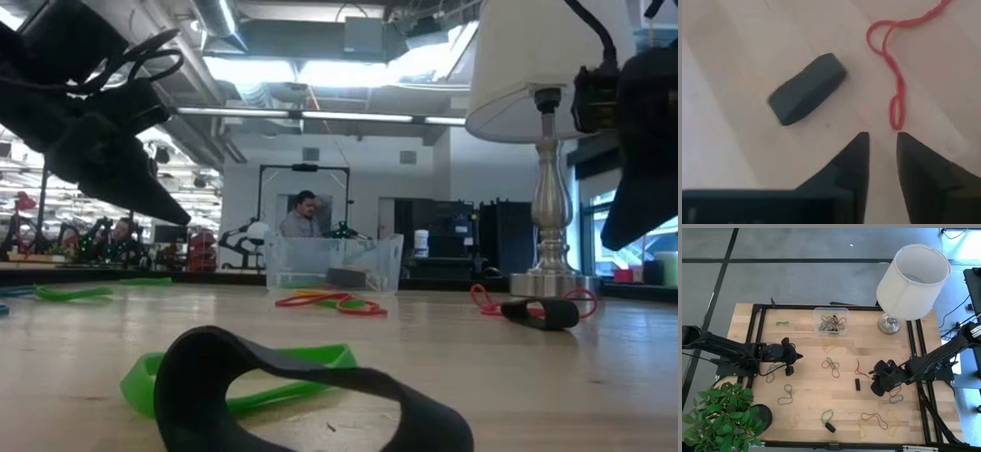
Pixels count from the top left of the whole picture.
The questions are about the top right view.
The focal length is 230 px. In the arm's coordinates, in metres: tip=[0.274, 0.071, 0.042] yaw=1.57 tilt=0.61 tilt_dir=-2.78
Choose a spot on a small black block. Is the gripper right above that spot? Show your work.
Small black block: pixel (809, 88)
Where the gripper would land: (895, 150)
Gap right in the picture ~ -0.057 m
Gap up in the picture ~ 0.042 m
Picture right, in the arm's axes = (cos(yaw), sin(yaw)) = (cos(1.57), sin(1.57)) = (0.001, 1.000)
Picture up, in the arm's axes = (-sin(yaw), cos(yaw)) = (-1.000, 0.001)
Move = gap right * picture right + gap up * picture up = -0.057 * (0.001, 1.000) + 0.042 * (-1.000, 0.001) = (-0.042, -0.057) m
Target = tip + move = (0.274, 0.071) + (-0.042, -0.057) = (0.232, 0.014) m
Length of the move = sqrt((-0.042)**2 + (-0.057)**2) = 0.071 m
Lined up (within 0.02 m)? 0.071 >= 0.02, so no
